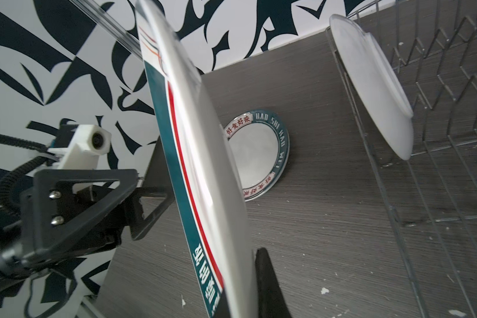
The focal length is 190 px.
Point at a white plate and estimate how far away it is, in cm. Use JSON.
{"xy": [370, 71], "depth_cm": 19.4}
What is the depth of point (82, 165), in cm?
22.9
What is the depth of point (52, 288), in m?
0.50
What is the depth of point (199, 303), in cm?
36.3
